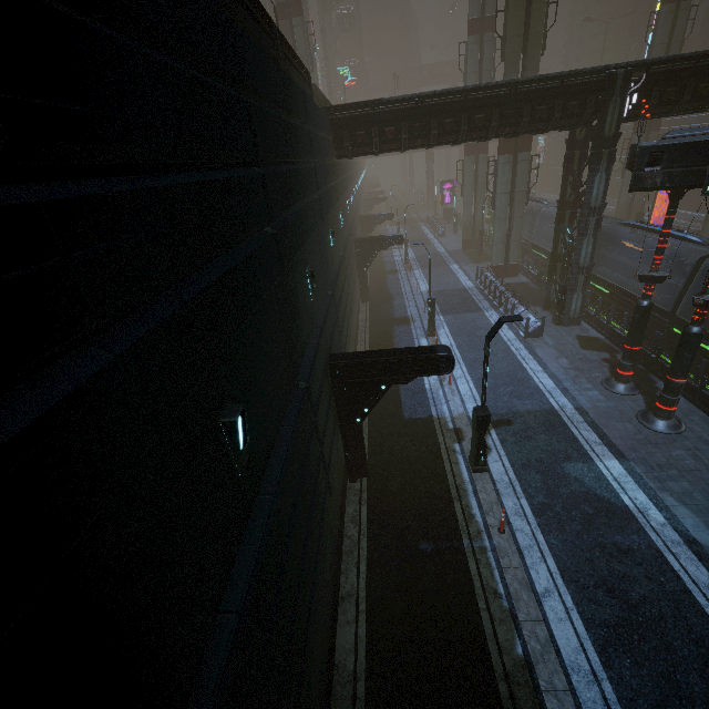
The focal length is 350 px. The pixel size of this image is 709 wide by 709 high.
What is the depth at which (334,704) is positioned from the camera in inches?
295

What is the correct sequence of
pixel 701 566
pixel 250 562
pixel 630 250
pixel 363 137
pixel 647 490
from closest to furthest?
pixel 250 562 < pixel 701 566 < pixel 647 490 < pixel 363 137 < pixel 630 250

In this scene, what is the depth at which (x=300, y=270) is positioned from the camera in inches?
344

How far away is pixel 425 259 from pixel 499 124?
21.3 meters

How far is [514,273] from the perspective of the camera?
2916 centimetres

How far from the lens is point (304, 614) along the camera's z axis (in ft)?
19.3

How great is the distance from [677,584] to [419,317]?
59.9ft

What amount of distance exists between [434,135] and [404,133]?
1.39m

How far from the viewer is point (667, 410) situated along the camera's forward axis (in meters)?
12.9

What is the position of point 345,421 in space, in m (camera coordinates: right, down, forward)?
(-0.30, 2.13, 11.24)

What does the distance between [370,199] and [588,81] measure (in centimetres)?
3971

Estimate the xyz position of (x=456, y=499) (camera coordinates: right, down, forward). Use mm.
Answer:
(3326, 4693, 11508)

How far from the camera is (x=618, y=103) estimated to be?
15.7 meters

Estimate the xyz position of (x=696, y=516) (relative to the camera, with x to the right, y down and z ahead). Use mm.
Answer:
(9723, 4617, 10086)

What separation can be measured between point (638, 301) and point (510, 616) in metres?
12.2

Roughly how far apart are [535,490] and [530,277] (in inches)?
849

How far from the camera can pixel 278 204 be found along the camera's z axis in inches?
253

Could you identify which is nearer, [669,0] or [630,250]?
[630,250]

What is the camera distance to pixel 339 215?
19328 millimetres

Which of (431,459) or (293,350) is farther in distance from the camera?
(431,459)

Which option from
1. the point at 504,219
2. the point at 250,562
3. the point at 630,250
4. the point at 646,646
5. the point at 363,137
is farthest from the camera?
the point at 504,219

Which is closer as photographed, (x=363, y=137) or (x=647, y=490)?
(x=647, y=490)

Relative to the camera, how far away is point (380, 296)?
29203 mm
